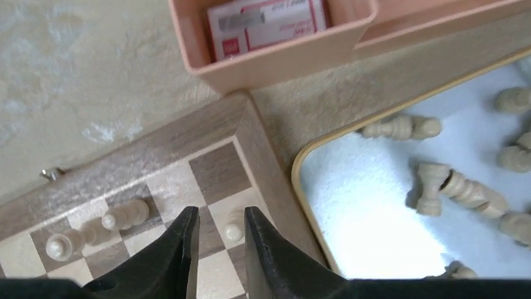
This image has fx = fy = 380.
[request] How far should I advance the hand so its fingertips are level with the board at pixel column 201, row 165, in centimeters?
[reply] 6.9cm
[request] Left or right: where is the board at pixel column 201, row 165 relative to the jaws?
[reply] Left
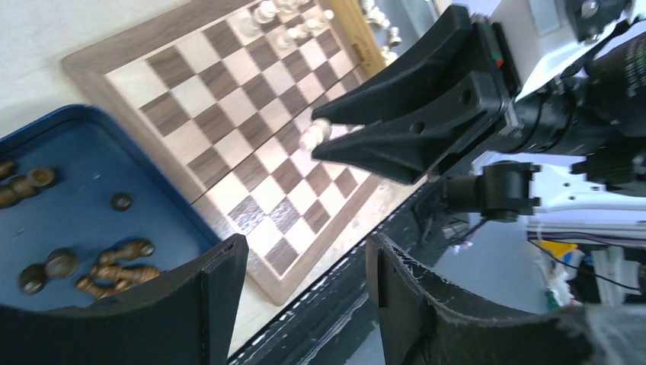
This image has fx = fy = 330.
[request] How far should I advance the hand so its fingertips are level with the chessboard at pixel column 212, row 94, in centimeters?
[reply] 18.9cm
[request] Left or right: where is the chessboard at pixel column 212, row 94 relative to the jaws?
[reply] Left
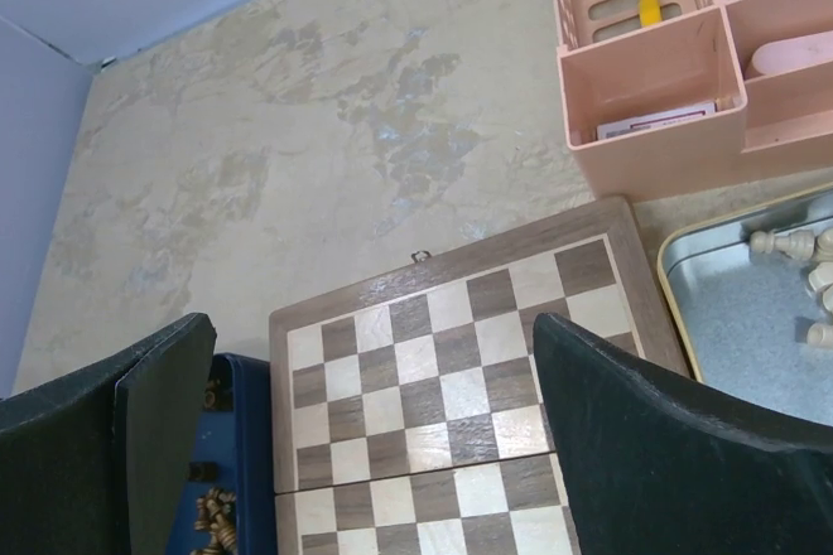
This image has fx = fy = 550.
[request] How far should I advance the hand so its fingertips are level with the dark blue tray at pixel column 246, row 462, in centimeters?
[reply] 5.6cm
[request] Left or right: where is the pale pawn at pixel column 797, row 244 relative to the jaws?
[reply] Right
